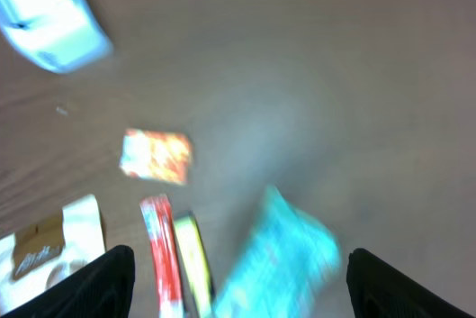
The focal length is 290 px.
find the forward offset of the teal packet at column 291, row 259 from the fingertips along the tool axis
11.3 cm
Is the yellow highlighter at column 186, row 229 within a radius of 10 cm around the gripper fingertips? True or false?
false
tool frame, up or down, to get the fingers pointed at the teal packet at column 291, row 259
down
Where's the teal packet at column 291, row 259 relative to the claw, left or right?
right
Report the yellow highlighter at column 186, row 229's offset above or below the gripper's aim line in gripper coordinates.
down: 16.0 cm
